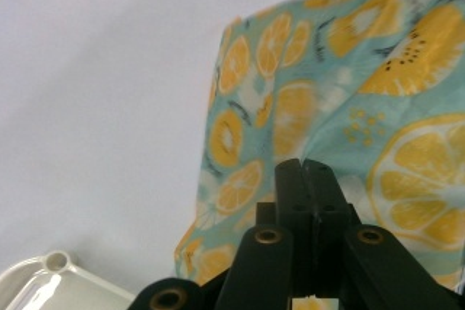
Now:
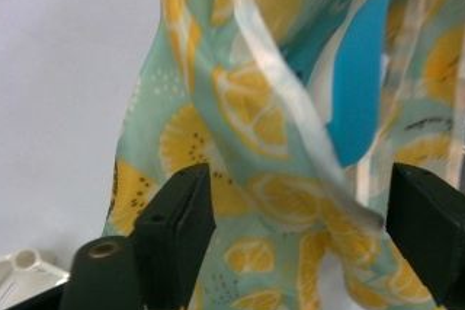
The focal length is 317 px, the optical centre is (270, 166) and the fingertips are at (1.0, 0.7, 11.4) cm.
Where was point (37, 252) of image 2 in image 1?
[67, 255]
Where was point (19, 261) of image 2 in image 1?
[48, 264]
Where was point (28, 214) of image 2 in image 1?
[50, 215]
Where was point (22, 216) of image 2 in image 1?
[44, 216]
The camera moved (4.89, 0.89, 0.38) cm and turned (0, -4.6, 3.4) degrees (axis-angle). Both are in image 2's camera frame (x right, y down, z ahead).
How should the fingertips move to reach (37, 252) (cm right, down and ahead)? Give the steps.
Match in image 1: (67, 255)
Lens distortion: small
With the camera's turn undone = (67, 255) rotated by (0, 4.6, -3.4) degrees = (106, 262)
Disparity in x = 106 - 37 = 69 px
Pixels from centre = 106 - 270 = -164 px
Depth = (focal length · move right - pixels from centre · move ahead) / disparity = (317 · 4.89 - (-164) · 0.38) / 69 = (1550.13 - (-62.32)) / 69 = 1612.45 / 69 = 23.4 cm
Right of the camera ≈ -17.5 cm
Down from the camera ≈ 6.4 cm
From the fingertips = (right, down, depth) - fingertips = (-17.5, 6.4, 23.4) - (1.0, 0.7, 11.4) = (-18.5, 5.7, 12.0) cm
Between the fingers? no
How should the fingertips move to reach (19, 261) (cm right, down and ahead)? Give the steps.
Match in image 1: (48, 264)
Lens distortion: small
With the camera's turn undone = (48, 264) rotated by (0, 4.6, -3.4) degrees = (90, 271)
Disparity in x = 90 - 19 = 71 px
Pixels from centre = 90 - 270 = -180 px
Depth = (focal length · move right - pixels from centre · move ahead) / disparity = (317 · 4.89 - (-180) · 0.38) / 71 = (1550.13 - (-68.4)) / 71 = 1618.53 / 71 = 22.8 cm
Right of the camera ≈ -18.3 cm
Down from the camera ≈ 6.9 cm
From the fingertips = (right, down, depth) - fingertips = (-18.3, 6.9, 22.8) - (1.0, 0.7, 11.4) = (-19.3, 6.2, 11.4) cm
Between the fingers? no
